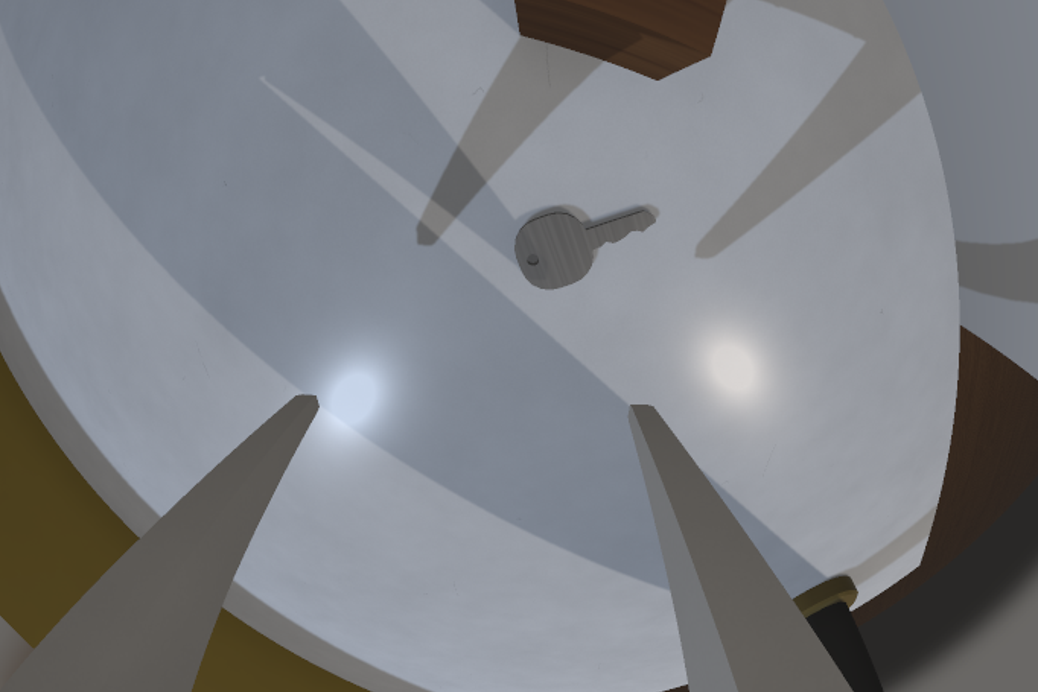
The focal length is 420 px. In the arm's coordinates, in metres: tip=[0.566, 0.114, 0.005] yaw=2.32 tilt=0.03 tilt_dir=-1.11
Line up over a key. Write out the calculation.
Key: pixel (568, 245)
Going straight down, the gripper lands at: (484, 336)
Gap right in the image ≈ 0.029 m
Gap up in the image ≈ 0.036 m
Image right, in the arm's axes = (cos(yaw), sin(yaw)) = (cos(2.32), sin(2.32)) = (-0.681, 0.732)
Image up, in the arm's axes = (-sin(yaw), cos(yaw)) = (-0.732, -0.681)
Move = gap right · image right + gap up · image up = 0.029 · (-0.681, 0.732) + 0.036 · (-0.732, -0.681) = (-0.046, -0.003) m
Goal = tip + move = (0.566, 0.114) + (-0.046, -0.003) = (0.520, 0.111) m
Distance to move = √((-0.046)² + (-0.003)²) = 0.046 m
Lined up before the move (within 0.02 m)? 0.046 ≥ 0.02, so no
